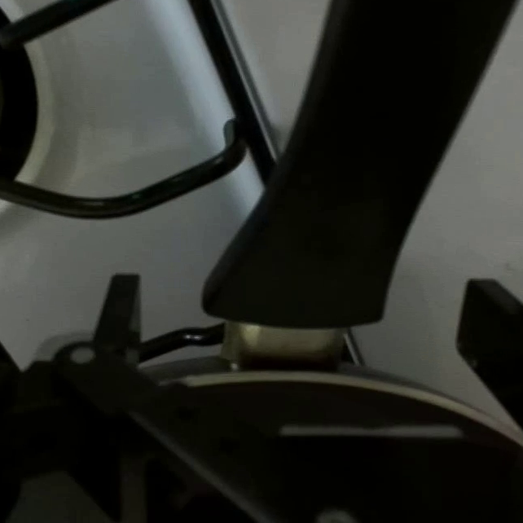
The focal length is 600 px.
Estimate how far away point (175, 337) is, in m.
0.212
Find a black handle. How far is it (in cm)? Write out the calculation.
Location: (367, 156)
Endpoints: (303, 96), (444, 153)
Size in the image = sqrt((444 - 303)**2 + (153 - 96)**2) = 152 px
Physical size ~ 3.2 cm
Depth = focal length * physical size / size in the image = 600 * 3.2 / 152 = 12.6 cm
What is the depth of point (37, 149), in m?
0.232
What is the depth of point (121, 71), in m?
0.221
